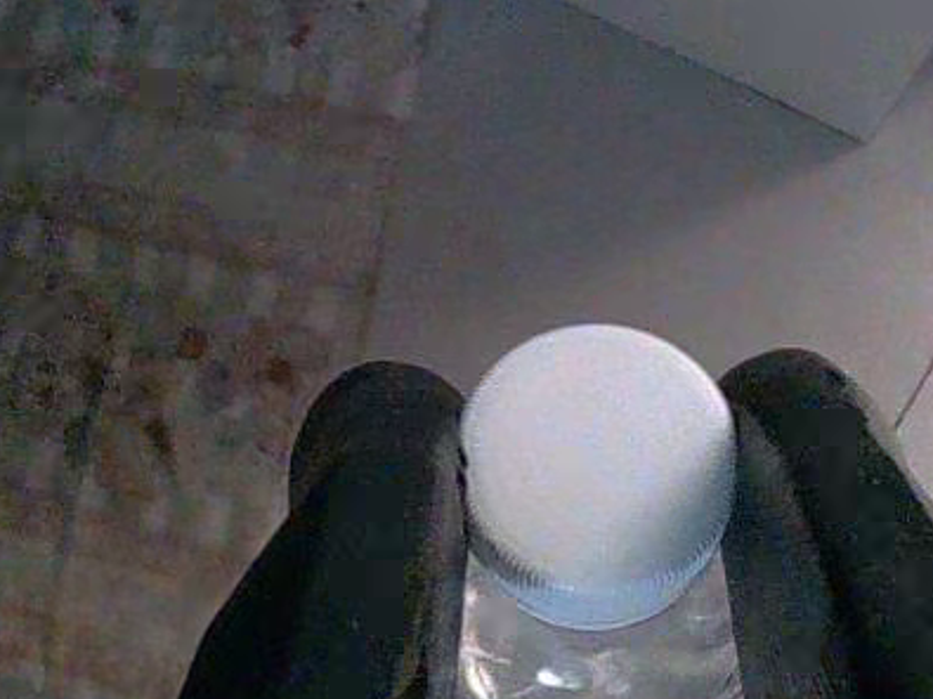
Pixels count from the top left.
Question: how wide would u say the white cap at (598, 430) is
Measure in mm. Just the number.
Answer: 24

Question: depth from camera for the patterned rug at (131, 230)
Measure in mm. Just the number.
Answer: 714

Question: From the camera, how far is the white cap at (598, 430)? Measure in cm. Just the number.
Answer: 9.0

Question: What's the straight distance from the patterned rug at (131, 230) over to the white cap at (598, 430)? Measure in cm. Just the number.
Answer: 70.0

